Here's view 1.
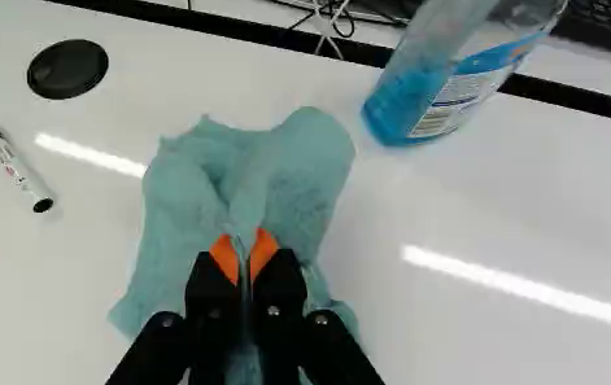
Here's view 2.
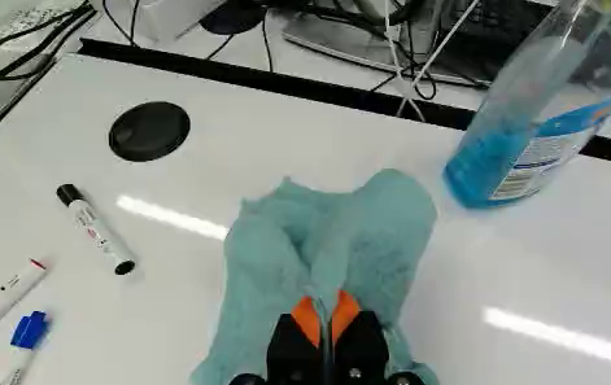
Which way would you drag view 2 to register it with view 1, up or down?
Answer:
up
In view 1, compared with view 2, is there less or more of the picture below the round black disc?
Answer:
more
